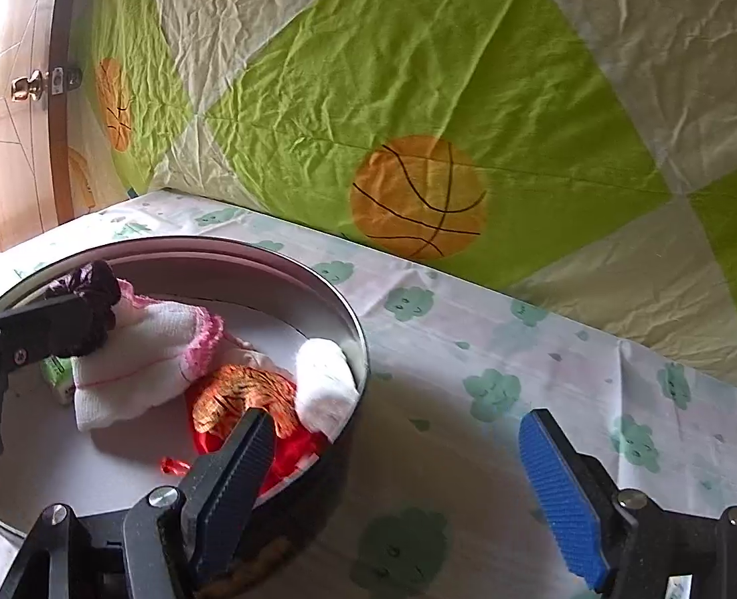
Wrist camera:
From where this photo was taken, how far away is the cloud-print tablecloth @ (626, 401)? A rough figure will do. Answer: ~12 inches
Pixel (682, 380): how much farther than pixel (197, 549)? A rough figure will do. Answer: ~10 inches
How far away from the viewer does pixel (114, 357) sit? A rough figure will do. Answer: ~8 inches
Compare the depth of pixel (261, 67) and pixel (96, 458); which is closer to the camera? Answer: pixel (96, 458)
Tell me the distance from the viewpoint to pixel (283, 57). A rough figure will do. Answer: ~15 inches
Estimate the distance from the camera to pixel (186, 64). A rough figure will do. Answer: ~18 inches
